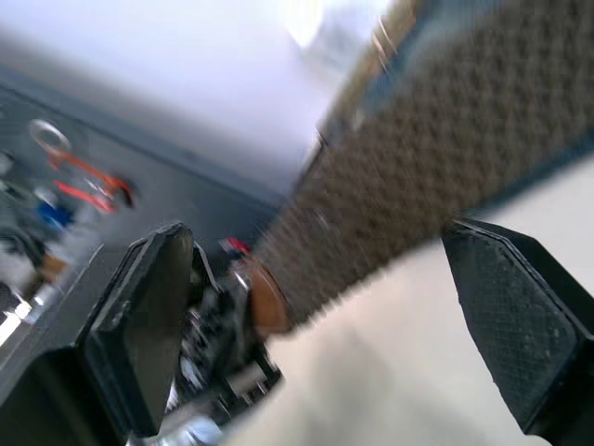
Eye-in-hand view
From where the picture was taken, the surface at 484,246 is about 79 millimeters away.
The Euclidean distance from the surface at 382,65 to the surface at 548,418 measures 560 millimeters.
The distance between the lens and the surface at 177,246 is 89 millimeters.
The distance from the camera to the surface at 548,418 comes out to 63 millimeters.
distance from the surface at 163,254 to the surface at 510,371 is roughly 75 millimeters
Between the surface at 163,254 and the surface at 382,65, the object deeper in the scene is the surface at 382,65.
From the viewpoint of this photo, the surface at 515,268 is 69 millimeters away.
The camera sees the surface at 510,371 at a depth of 72 millimeters.
